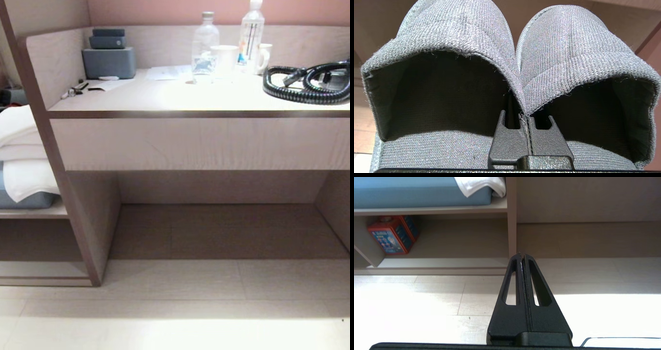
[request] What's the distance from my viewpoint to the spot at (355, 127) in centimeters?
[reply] Looks like 70.1 centimeters.
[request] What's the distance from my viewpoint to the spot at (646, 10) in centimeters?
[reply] Looks like 59.5 centimeters.
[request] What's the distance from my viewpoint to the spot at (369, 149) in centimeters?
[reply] Looks like 64.8 centimeters.
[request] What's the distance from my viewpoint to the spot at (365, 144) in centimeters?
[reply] Looks like 65.9 centimeters.
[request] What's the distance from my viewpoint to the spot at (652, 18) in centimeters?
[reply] Looks like 56.9 centimeters.
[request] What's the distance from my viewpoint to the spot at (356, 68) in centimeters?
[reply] Looks like 82.3 centimeters.
